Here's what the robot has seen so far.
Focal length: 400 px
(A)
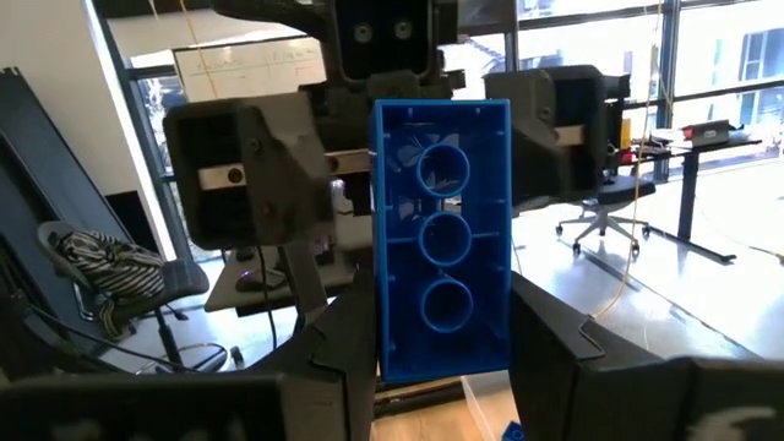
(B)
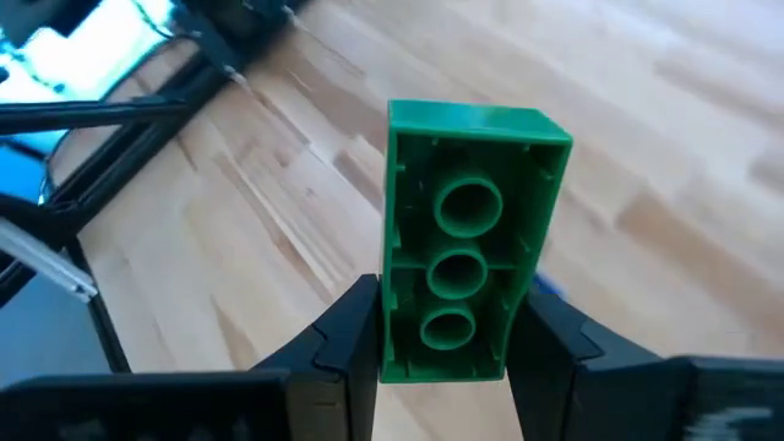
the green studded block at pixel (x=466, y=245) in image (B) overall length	65 millimeters
